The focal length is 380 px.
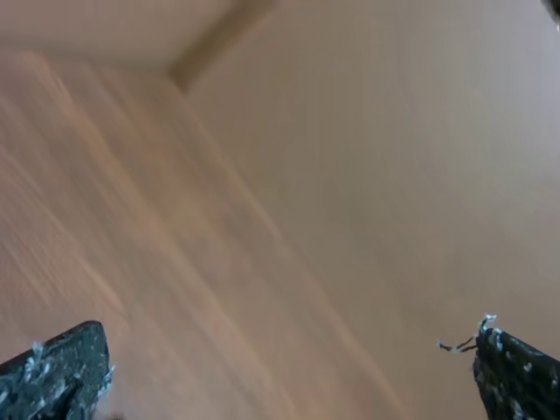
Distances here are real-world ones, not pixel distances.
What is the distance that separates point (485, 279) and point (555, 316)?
16.7 cm

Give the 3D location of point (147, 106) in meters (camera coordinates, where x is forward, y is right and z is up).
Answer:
(0.826, -0.284, 0.222)

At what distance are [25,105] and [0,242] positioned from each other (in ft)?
0.79

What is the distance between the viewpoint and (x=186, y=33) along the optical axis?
91.1 cm

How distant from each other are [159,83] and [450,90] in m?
0.68

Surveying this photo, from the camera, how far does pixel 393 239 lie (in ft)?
2.98

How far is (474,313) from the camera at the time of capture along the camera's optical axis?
0.88m

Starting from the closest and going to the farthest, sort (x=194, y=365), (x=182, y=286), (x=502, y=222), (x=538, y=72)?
(x=194, y=365)
(x=182, y=286)
(x=538, y=72)
(x=502, y=222)

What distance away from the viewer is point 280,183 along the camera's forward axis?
0.98 m

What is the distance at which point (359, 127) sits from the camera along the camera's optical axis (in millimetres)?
887

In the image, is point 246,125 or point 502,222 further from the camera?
point 246,125

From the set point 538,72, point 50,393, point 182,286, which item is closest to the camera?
point 50,393

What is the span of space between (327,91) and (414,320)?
600mm

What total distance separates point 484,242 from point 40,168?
2.821ft

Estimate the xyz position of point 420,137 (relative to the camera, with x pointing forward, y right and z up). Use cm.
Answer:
(84.6, 31.9, 16.5)

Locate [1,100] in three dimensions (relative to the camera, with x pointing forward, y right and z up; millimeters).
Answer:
(533, -382, 150)

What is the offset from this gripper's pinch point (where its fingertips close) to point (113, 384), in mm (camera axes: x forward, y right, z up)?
(332, -188, -160)

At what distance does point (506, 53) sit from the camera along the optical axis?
76.0 centimetres

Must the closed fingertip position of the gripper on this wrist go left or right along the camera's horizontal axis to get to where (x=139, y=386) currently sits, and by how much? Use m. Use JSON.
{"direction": "left", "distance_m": 0.168}

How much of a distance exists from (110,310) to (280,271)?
44.0 cm

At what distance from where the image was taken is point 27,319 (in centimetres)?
39.9

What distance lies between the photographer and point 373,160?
0.89 metres

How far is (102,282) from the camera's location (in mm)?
491

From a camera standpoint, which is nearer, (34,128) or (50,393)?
(50,393)

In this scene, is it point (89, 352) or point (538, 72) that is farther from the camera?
point (538, 72)

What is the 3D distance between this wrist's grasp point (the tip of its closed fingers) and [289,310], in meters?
0.72

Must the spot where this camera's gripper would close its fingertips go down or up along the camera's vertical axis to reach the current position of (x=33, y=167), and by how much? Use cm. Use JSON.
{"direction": "up", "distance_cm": 9.0}
